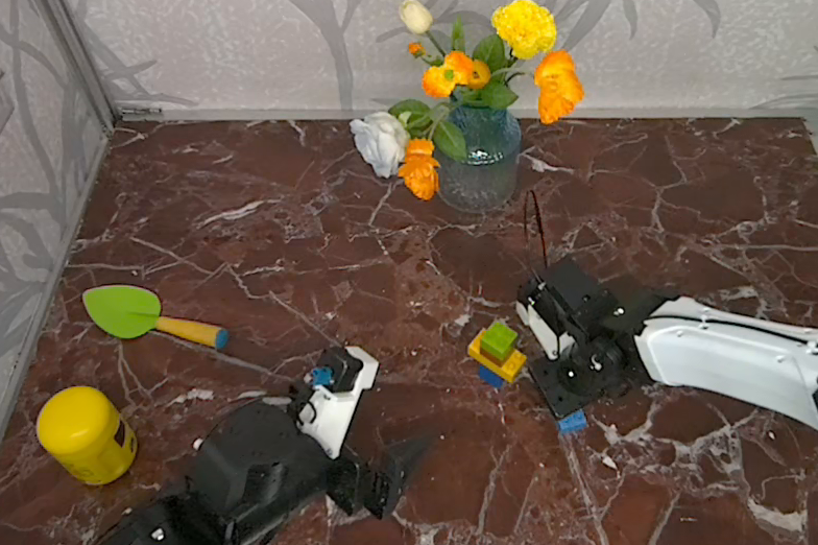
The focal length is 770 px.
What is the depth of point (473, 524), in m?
0.84
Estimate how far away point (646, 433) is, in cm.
90.4
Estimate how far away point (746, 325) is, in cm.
59.3
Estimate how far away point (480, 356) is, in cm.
90.5
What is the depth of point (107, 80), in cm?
120.6
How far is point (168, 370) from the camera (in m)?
0.96
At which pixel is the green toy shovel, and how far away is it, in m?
(122, 311), 1.004 m
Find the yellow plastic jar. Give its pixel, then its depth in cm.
(80, 427), 79.9 cm
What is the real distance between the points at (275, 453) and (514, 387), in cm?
41.1
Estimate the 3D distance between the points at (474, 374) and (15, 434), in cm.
54.7
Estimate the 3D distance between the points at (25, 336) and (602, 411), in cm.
76.8
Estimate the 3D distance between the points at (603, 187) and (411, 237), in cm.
30.1
